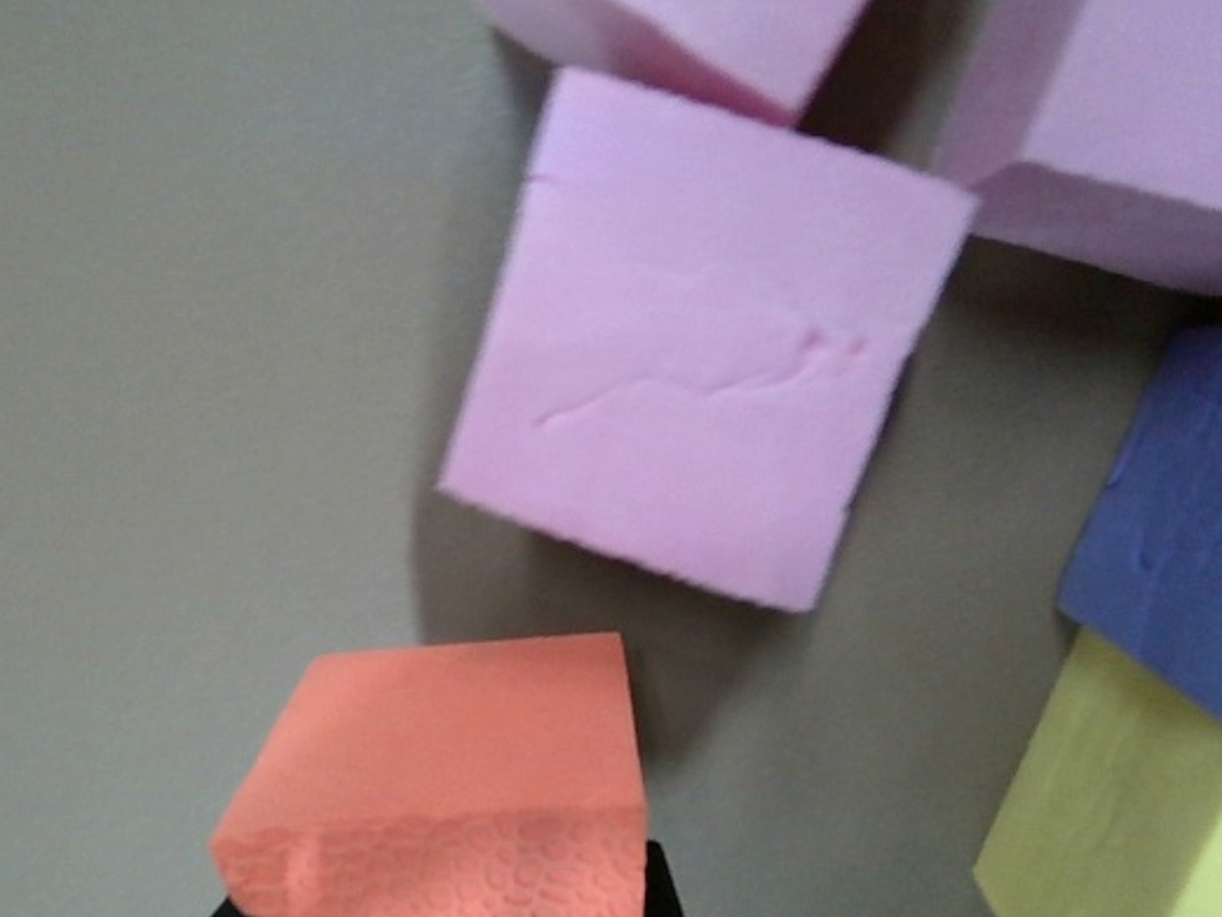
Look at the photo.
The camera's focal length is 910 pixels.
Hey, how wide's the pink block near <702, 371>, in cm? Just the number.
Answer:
5.8
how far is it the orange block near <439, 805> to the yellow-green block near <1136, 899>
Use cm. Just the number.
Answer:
11.7
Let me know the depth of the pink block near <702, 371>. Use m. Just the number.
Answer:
0.131
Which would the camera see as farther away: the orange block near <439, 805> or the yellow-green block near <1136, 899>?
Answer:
yellow-green block
